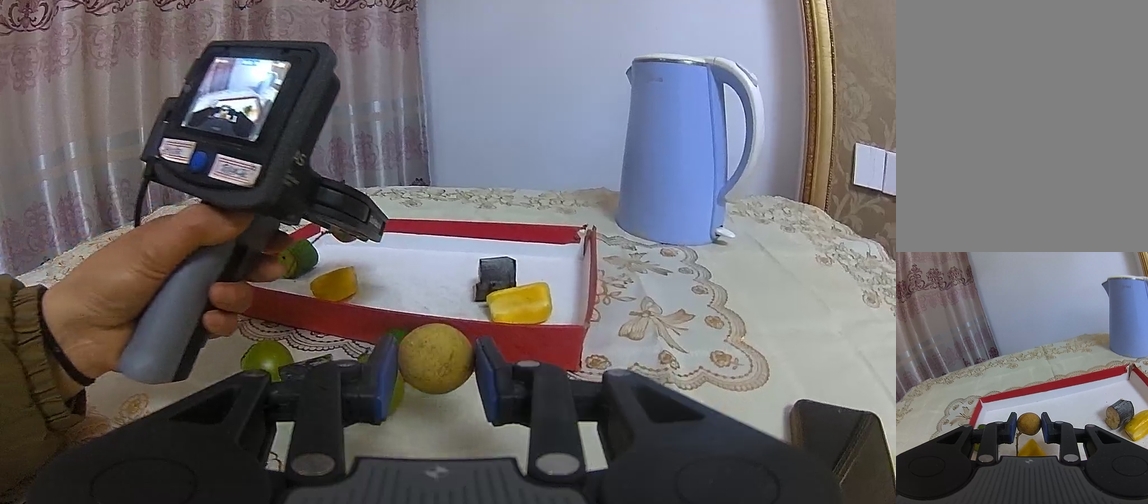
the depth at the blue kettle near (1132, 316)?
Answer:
10.6 inches
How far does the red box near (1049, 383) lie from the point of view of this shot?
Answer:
10.3 inches
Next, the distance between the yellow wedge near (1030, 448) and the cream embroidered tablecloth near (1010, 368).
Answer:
11.9 inches
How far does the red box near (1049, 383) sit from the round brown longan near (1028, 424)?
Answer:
5.7 inches
